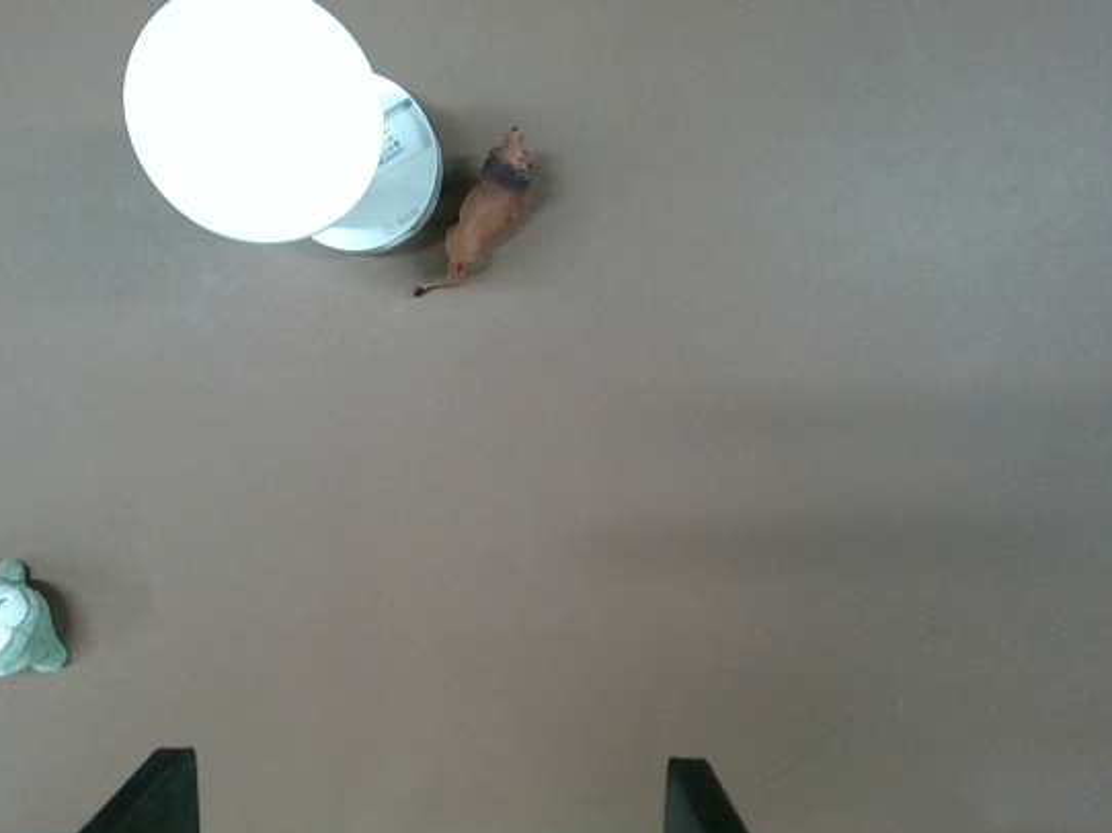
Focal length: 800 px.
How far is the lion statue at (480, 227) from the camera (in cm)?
56.5
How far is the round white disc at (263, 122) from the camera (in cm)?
35.9
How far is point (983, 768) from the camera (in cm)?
67.4
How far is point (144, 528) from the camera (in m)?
0.65
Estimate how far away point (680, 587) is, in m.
0.65
